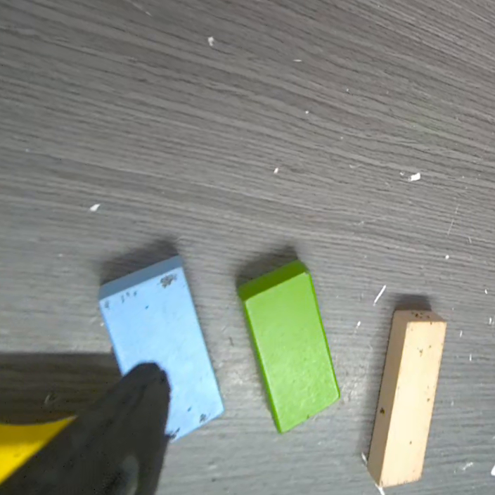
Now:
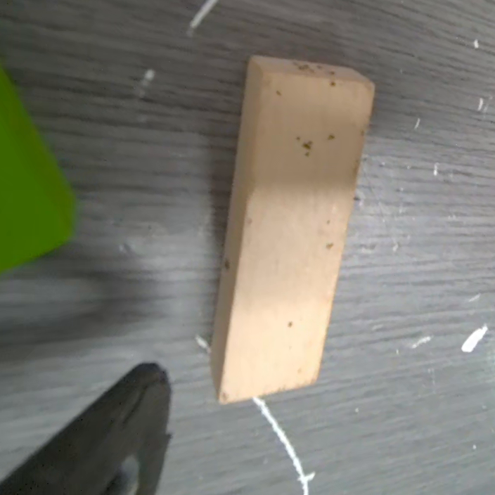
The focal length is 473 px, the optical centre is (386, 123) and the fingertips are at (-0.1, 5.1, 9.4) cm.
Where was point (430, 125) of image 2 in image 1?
[466, 334]
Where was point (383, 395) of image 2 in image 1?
out of view
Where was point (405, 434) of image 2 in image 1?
out of view
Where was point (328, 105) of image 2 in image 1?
[429, 332]
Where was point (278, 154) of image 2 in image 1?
[409, 356]
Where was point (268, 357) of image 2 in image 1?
[401, 461]
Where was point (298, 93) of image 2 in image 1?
[418, 329]
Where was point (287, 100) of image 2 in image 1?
[414, 332]
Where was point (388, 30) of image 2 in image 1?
[447, 291]
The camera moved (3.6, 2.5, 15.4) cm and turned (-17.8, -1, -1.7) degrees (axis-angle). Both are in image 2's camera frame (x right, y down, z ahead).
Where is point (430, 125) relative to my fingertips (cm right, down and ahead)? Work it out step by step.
Same point in image 1: (466, 334)
Lens distortion: small, but non-square pixels can throw off triangulation
Depth by eye ≈ 12.9 cm
Right of the camera = (x − centre x) × depth / focal length = (430 − 386) × 12.9 / 473 = 1.2 cm
Down from the camera = (y − centre y) × depth / focal length = (125 − 123) × 12.9 / 473 = 0.1 cm
From the fingertips = (right, down, depth) − fingertips = (1.2, 0.1, 12.9) − (-0.1, 5.1, 9.4) = (1.3, -5.0, 3.5) cm
Between the fingers? no
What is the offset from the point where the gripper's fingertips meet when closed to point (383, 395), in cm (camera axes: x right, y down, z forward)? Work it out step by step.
Same point in image 1: out of view, so can't triangulate
Depth by eye ≈ 15.6 cm
Right of the camera ≈ -0.1 cm
Down from the camera ≈ 8.4 cm
From the fingertips = (right, down, depth) − fingertips = (-0.1, 8.4, 15.6) − (-0.1, 5.1, 9.4) = (0.0, 3.3, 6.2) cm
Between the fingers? no
